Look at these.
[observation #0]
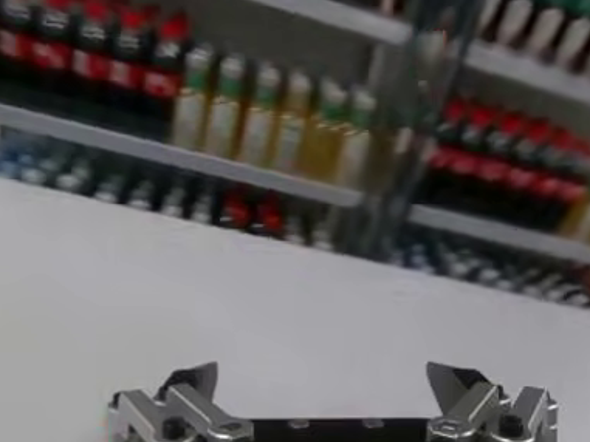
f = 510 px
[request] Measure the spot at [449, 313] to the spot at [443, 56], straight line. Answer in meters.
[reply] Looks like 0.563 m.
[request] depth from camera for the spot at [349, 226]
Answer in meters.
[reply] That's 1.192 m.
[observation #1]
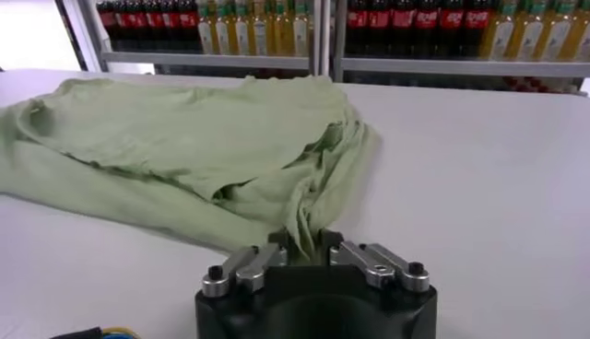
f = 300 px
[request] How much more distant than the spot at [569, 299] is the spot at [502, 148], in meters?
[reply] That's about 0.160 m.
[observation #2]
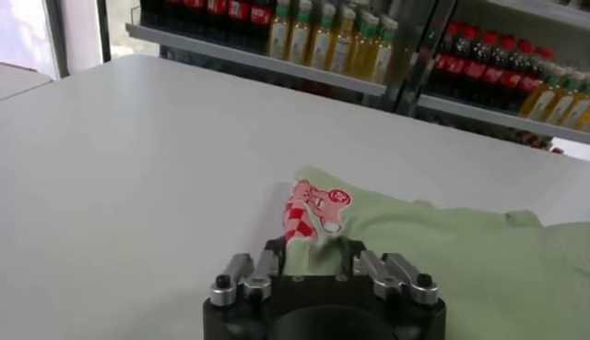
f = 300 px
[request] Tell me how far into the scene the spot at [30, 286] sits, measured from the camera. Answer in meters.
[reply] It's about 0.171 m away.
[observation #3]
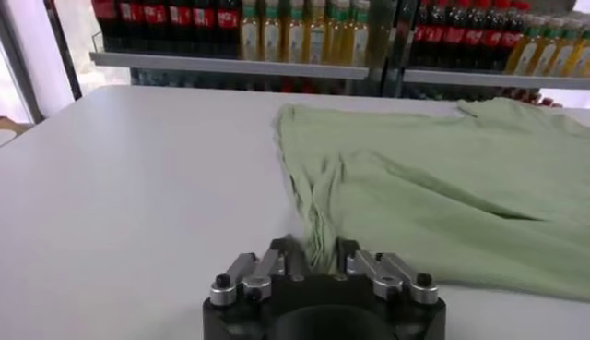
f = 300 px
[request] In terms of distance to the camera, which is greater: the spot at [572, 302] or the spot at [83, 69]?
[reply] I'd go with the spot at [83, 69].
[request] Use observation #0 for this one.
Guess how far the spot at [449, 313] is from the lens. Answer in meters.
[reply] I'd say 0.578 m.
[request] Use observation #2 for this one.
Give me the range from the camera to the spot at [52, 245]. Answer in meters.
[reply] 0.194 m.
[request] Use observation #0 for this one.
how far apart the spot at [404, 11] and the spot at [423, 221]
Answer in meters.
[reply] About 0.453 m apart.
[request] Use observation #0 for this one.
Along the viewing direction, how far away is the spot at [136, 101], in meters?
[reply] The spot at [136, 101] sits about 1.066 m away.
